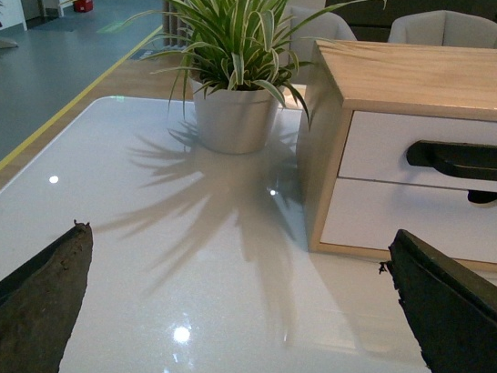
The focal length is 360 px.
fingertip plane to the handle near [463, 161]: 0.22 m
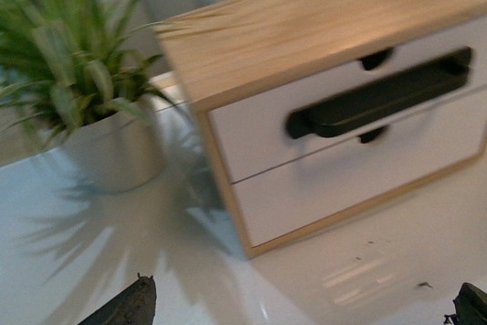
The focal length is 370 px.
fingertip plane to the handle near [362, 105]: 0.25 m
